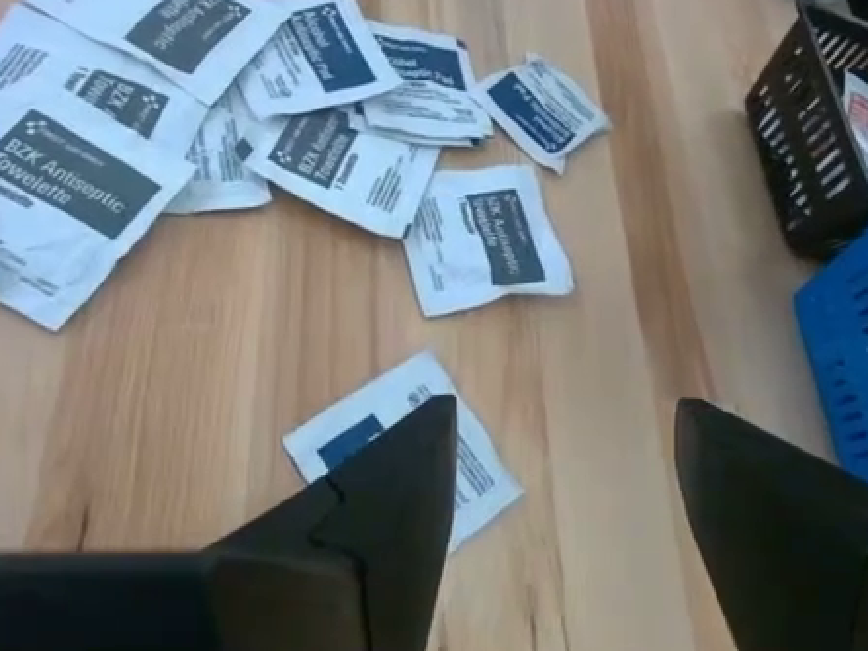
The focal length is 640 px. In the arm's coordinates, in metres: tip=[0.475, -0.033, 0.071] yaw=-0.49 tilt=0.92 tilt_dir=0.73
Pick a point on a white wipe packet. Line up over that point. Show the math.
White wipe packet: at (534, 102)
Spot straight below the gripper: (421, 504)
Gap right in the image ≈ 0.034 m
Gap up in the image ≈ 0.160 m
Image right, in the arm's axes = (cos(yaw), sin(yaw)) = (cos(-0.49), sin(-0.49)) = (0.882, -0.471)
Image up, in the arm's axes = (-sin(yaw), cos(yaw)) = (0.471, 0.882)
Move = gap right · image right + gap up · image up = 0.034 · (0.882, -0.471) + 0.160 · (0.471, 0.882) = (0.105, 0.125) m
Target = tip + move = (0.475, -0.033) + (0.105, 0.125) = (0.580, 0.092) m
Length of the move = √(0.105² + 0.125²) = 0.163 m
Lined up before moving (within 0.02 m)? 0.163 ≥ 0.02, so no
